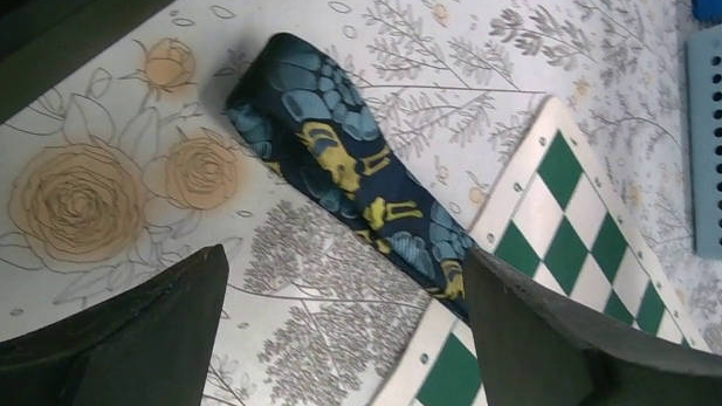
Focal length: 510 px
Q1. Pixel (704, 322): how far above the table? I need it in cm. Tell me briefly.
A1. It's 0.0 cm up.

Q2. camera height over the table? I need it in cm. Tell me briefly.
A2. The camera is at 18.0 cm.

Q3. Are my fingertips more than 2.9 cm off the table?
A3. yes

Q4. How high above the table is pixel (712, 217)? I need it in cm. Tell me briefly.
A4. It's 1.6 cm up.

